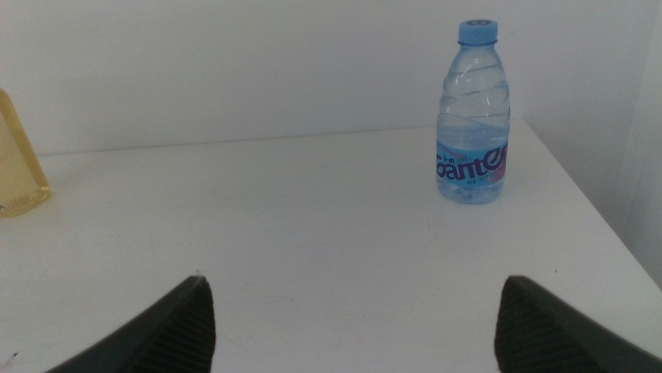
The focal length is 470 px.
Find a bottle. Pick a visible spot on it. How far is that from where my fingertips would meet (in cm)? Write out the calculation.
Where the fingertips would meet: at (356, 310), depth ≈ 11.9 cm
Bottle: at (474, 104), depth ≈ 40.4 cm
Ahead = object depth - fingertip depth = 40.4 - 11.9 = 28.5 cm
Right of the fingertips ≈ 11.7 cm
Down from the fingertips ≈ -10.2 cm
Straight-line distance = √(ahead² + right² + down²) = √(28.5² + 11.7² + (-10.2)²) = 32.5 cm
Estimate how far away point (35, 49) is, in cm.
59.7
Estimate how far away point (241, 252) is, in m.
0.424
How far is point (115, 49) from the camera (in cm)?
59.1
